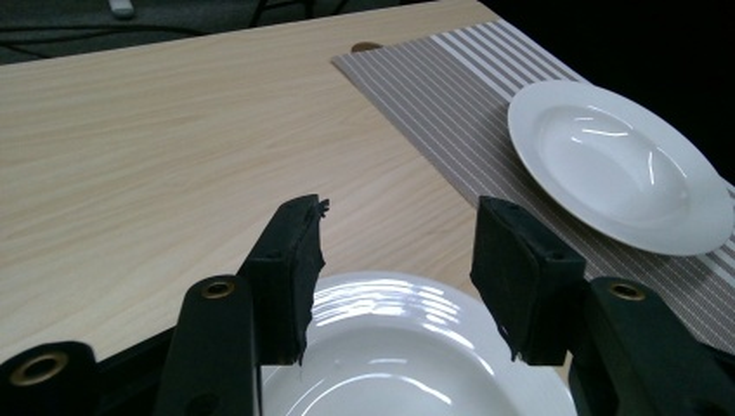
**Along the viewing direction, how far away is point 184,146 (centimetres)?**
~30.0 centimetres

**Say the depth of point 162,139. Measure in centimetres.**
~30.0 centimetres

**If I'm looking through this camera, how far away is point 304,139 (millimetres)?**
~331 millimetres

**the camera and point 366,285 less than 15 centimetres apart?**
no

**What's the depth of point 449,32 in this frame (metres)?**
~0.498 metres

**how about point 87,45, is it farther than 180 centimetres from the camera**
no

